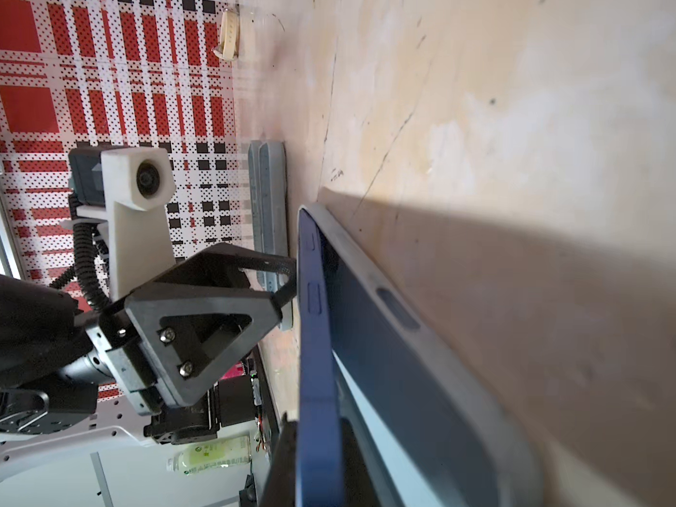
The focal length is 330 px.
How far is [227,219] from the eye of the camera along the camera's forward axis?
708 millimetres

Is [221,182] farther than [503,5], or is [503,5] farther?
[221,182]

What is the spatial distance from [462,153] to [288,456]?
7.8 centimetres

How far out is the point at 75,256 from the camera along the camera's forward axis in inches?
7.29

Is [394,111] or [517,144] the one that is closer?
[517,144]

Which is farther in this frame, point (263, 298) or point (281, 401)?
point (281, 401)

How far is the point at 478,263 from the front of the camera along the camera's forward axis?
76 mm

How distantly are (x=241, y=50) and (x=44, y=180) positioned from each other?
1.460 feet

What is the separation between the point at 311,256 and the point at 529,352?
0.070 m

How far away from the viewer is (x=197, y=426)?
15.69 inches

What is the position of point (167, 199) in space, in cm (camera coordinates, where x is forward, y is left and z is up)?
(19.8, 10.7, 3.2)

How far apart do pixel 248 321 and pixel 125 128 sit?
23.43 inches

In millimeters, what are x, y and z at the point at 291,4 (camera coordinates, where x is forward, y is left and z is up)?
(203, 29, 145)

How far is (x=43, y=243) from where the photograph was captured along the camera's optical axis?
0.587m

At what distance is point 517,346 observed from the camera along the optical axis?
6.9cm

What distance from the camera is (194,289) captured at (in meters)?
0.169

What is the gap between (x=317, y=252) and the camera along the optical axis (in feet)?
0.388

